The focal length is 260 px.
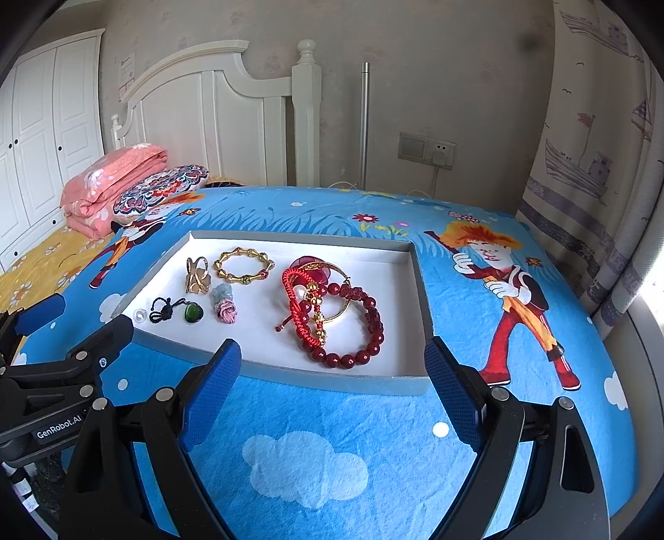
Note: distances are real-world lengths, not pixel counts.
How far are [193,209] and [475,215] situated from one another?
0.554m

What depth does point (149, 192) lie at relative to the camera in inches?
23.81

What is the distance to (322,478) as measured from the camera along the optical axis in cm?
12.4

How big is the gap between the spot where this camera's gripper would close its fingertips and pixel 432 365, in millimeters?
51

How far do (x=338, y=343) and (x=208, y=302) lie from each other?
0.141 metres

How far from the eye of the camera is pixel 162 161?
0.962 metres

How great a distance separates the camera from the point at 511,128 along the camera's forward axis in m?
0.525

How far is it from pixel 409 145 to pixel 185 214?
0.644 meters

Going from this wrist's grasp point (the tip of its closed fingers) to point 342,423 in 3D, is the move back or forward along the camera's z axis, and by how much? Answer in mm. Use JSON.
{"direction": "forward", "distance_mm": 26}

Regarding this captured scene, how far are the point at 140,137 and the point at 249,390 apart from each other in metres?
1.583

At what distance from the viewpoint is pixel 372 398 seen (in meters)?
0.171

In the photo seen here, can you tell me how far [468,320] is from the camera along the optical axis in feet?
0.757

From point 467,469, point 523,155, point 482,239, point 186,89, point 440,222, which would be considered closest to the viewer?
point 467,469

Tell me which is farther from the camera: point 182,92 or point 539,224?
point 182,92

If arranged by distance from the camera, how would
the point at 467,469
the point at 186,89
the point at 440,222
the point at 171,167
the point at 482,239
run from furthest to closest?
the point at 171,167 → the point at 186,89 → the point at 440,222 → the point at 482,239 → the point at 467,469

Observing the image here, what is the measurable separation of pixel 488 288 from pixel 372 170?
0.624 m

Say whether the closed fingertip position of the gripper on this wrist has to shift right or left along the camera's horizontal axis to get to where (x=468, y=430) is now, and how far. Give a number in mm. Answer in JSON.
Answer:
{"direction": "right", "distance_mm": 42}

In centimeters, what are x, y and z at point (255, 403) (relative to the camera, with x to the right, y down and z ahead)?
(-5.8, 9.4, 16.5)

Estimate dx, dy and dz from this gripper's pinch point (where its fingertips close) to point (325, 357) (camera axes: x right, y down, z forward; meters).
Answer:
(-0.008, 0.027, 0.060)

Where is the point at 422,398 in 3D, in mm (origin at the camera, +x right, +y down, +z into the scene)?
(67, 93, 169)

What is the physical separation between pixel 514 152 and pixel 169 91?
1403 mm

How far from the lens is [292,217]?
399 mm

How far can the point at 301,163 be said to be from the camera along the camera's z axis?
0.784 m

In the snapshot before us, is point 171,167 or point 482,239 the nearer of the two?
point 482,239

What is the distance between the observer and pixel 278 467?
0.421 ft

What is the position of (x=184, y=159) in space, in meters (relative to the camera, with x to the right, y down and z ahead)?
(-0.703, -0.541, 0.964)

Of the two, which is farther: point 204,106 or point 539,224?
point 204,106
